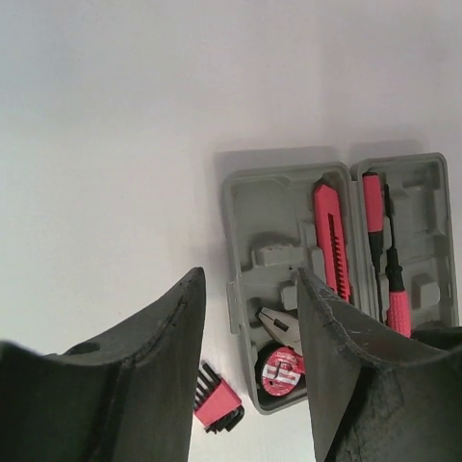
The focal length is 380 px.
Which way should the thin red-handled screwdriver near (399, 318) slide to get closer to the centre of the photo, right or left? left
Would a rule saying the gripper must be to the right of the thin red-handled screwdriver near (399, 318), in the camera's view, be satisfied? no
